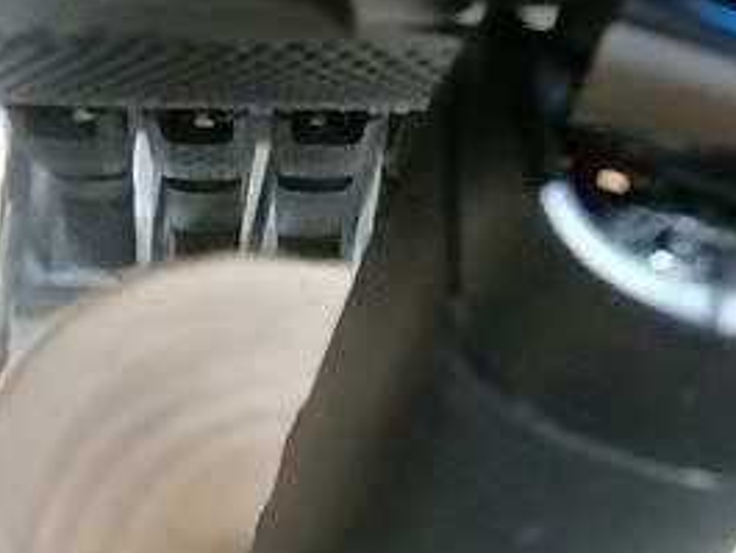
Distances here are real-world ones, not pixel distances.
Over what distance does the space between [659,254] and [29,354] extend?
78 mm

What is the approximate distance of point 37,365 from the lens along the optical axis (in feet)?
0.334

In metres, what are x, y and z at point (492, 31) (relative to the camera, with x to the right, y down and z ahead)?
(0.008, -0.017, 0.061)

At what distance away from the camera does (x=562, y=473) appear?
0.180 feet

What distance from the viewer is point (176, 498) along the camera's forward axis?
106 mm

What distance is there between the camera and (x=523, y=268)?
2.01 inches

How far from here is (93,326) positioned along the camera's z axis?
106 mm

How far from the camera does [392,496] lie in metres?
0.061

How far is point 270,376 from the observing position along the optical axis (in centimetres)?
11.3

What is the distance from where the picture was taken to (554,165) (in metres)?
0.053

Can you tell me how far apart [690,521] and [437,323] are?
0.070ft

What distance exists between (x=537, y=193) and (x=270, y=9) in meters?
0.024

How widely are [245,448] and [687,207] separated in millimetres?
70

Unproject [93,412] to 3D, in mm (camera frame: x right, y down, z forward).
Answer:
(-35, 17, 104)

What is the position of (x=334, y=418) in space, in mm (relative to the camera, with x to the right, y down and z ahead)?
(-3, 11, 67)

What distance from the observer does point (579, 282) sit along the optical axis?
0.050m

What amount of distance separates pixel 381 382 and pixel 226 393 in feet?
0.181
